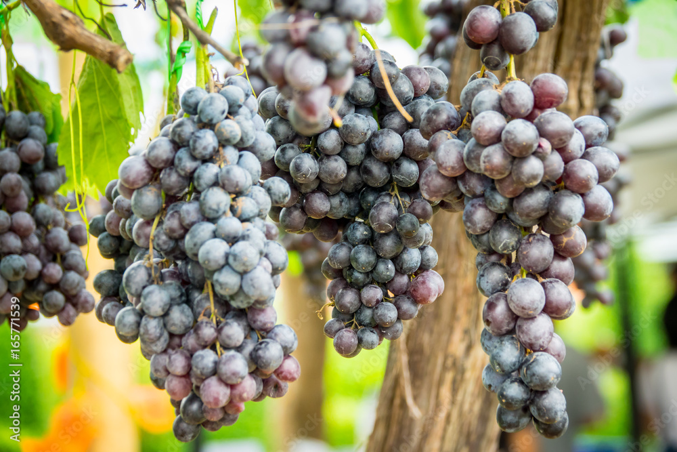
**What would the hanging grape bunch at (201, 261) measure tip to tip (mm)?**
176 mm

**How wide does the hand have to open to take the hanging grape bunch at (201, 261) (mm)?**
98 mm

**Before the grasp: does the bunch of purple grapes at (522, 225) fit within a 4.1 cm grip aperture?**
No

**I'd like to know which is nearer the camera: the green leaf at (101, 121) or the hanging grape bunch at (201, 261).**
The hanging grape bunch

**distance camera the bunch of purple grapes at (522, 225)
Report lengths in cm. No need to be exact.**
39 cm

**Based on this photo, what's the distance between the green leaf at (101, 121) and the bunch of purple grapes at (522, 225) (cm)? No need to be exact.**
29 cm

